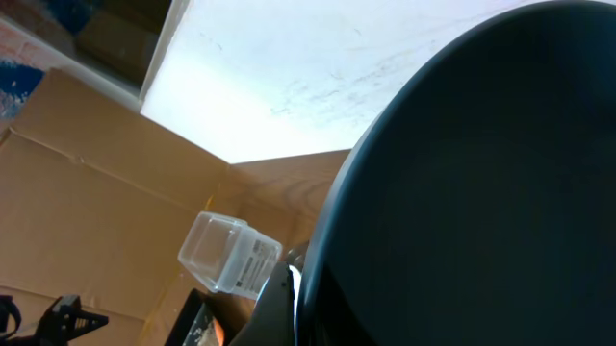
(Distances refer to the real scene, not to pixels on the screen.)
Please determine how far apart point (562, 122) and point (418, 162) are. The distance is about 80 mm.
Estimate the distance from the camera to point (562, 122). Its depth is about 141 mm.
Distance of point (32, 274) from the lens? Maybe 888 mm.
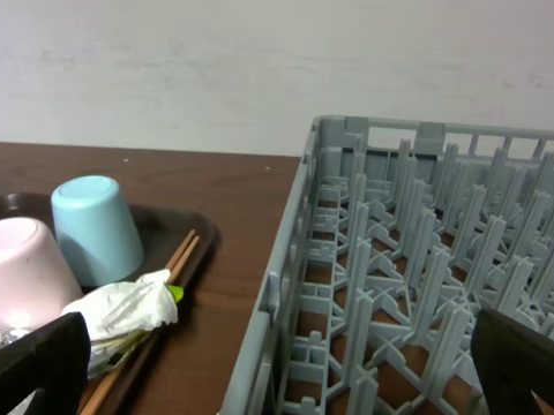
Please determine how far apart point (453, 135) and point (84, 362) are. The distance is about 498 mm.
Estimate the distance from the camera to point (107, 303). Its depth is about 279 mm.
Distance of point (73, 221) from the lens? Maybe 315 mm.
